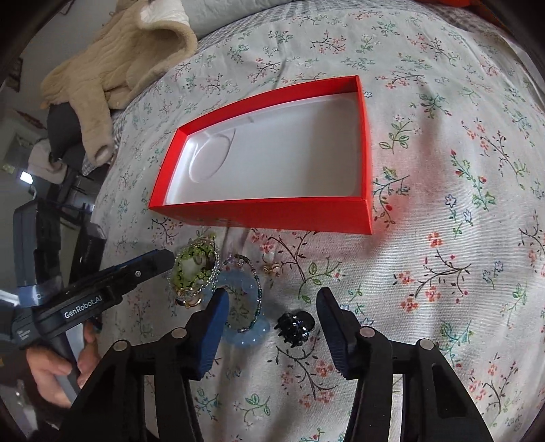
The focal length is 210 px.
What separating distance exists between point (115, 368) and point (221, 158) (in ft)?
0.545

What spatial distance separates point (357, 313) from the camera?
122 millimetres

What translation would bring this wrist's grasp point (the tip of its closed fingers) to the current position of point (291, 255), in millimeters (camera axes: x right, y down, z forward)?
(11, -25, 18)

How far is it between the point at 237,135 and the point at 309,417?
8.88 inches

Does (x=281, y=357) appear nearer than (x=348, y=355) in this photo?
No

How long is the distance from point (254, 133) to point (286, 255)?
9.8 centimetres

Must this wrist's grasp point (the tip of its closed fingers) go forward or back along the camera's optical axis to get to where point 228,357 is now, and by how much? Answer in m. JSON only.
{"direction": "forward", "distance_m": 0.025}

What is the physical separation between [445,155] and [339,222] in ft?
0.350

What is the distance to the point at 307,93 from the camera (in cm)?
12.0

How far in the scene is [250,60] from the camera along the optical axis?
250 millimetres

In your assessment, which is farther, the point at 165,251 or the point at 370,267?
the point at 165,251

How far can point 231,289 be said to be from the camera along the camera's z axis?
17.4 cm

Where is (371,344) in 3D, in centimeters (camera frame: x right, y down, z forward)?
(3.7, 4.0, 6.7)

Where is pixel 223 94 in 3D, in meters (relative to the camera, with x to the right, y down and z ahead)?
(-0.084, -0.243, 0.283)

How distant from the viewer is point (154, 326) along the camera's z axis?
0.198 m

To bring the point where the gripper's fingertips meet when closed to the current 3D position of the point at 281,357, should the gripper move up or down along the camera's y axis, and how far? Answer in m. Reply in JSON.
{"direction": "down", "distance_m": 0.048}

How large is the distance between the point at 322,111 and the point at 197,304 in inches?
7.53

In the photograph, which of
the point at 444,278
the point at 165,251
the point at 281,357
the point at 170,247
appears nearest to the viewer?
the point at 444,278

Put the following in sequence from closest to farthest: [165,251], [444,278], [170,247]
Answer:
[444,278] → [165,251] → [170,247]

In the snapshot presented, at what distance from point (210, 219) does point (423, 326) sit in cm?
18.0

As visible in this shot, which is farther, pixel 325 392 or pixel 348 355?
pixel 325 392

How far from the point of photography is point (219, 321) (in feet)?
0.304

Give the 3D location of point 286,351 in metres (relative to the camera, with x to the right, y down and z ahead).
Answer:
(0.009, 0.079, 0.133)

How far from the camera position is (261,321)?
0.140 metres

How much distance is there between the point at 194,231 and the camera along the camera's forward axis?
209 mm

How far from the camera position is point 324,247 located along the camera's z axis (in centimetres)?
14.0

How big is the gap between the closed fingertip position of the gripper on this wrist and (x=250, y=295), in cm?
3.1
